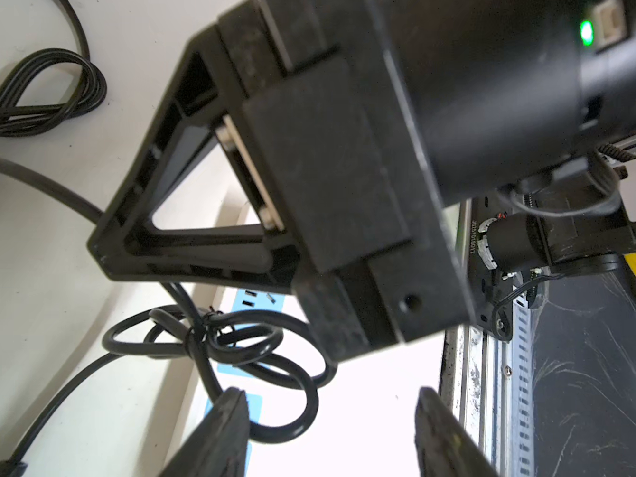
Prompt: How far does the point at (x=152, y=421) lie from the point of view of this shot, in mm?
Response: 200 millimetres

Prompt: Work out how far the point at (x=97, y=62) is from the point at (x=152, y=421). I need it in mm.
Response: 232 millimetres

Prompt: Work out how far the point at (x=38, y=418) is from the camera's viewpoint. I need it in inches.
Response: 6.7 inches

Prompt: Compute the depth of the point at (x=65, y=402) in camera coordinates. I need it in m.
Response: 0.184 metres

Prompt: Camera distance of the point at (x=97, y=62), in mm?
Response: 232 millimetres

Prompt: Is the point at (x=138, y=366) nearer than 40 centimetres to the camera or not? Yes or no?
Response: Yes

